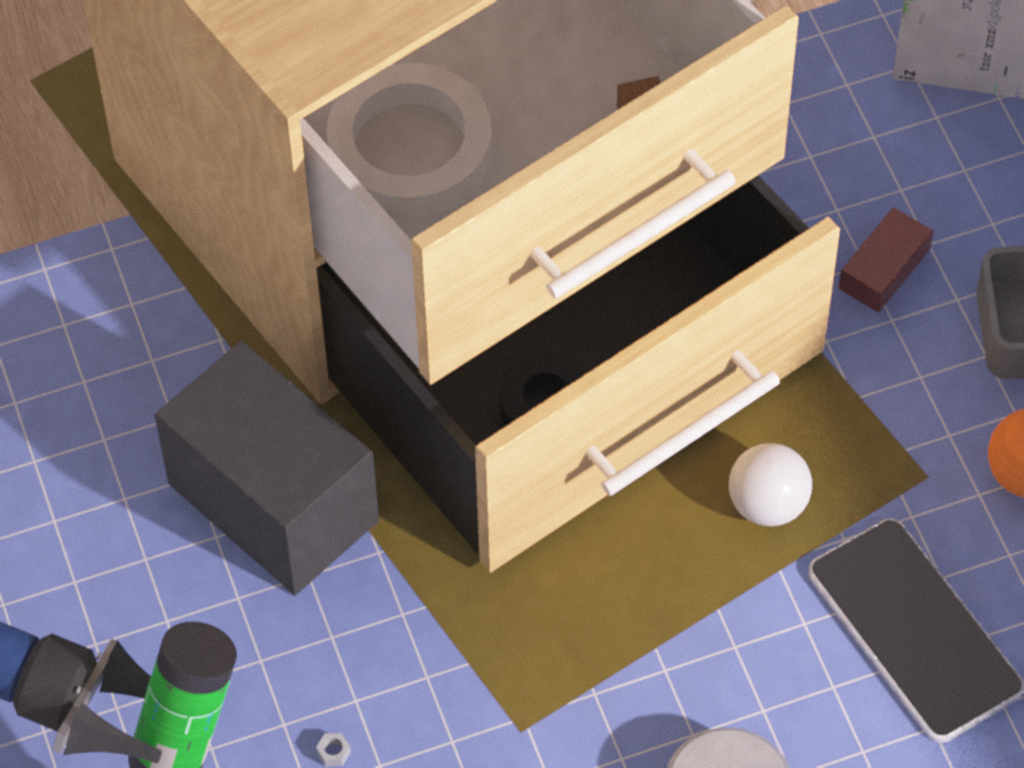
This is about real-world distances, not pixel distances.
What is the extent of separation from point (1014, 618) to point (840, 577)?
0.397 ft

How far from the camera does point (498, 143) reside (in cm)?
227.8

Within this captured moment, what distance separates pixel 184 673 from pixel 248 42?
15.64 inches

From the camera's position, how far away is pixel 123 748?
2102mm

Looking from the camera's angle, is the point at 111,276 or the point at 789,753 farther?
the point at 111,276

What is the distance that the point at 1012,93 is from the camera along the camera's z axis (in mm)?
2511

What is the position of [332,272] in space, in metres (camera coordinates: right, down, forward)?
(-0.129, -0.080, 2.428)

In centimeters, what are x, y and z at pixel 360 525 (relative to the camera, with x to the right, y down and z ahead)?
(-10.4, 9.7, 231.4)

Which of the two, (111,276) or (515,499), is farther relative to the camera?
(111,276)

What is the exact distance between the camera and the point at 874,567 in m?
2.303

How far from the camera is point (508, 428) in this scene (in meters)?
2.178

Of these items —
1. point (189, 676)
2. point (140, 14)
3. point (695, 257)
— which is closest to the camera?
point (189, 676)

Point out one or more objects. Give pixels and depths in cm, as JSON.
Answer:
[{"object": "box", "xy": [268, 467], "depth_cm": 224.5}, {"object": "block", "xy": [885, 259], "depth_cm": 241.2}]

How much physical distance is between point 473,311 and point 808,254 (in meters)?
0.252

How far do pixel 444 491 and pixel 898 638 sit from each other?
32.3cm

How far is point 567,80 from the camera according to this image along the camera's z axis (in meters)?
2.304

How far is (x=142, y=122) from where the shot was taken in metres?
2.374

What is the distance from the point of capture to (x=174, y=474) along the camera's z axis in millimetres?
2325
